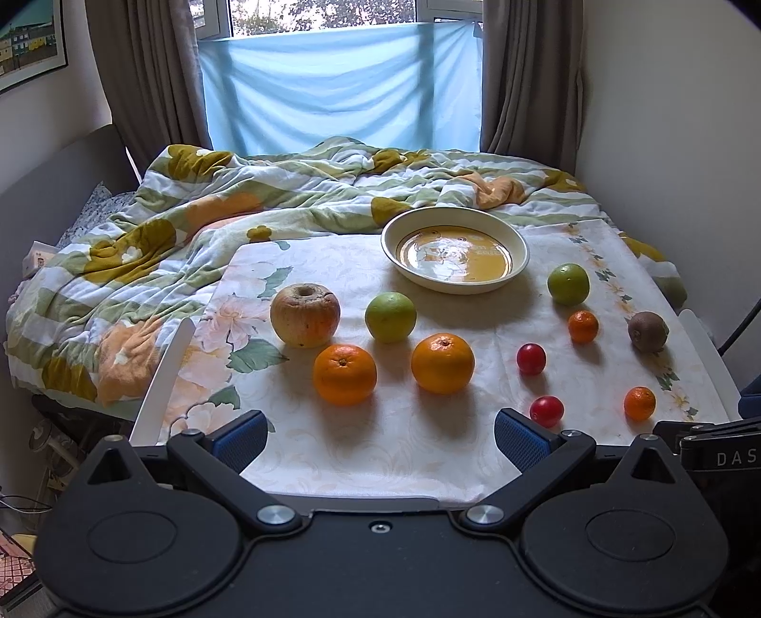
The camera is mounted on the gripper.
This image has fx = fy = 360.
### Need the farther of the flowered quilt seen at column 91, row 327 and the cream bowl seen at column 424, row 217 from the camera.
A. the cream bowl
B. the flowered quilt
B.

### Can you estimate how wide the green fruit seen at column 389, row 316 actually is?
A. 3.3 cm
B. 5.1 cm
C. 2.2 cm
B.

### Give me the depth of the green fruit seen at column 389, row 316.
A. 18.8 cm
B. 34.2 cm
B.

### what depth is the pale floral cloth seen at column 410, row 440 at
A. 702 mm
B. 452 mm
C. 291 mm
C.

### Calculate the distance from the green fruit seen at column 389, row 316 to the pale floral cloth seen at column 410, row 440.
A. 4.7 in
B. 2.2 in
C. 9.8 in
A.

